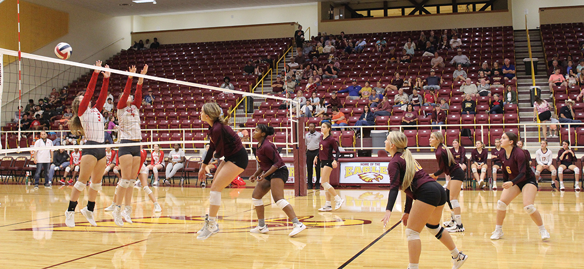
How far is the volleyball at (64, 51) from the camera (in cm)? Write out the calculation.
Edges: (54, 51), (72, 51)
True span: about 25.9 cm
Span in pixels = 72 - 54 = 18 px
Focal length: about 490 px
Distance = focal length * true span / span in pixels = 490 * 25.9 / 18 = 705.1 cm
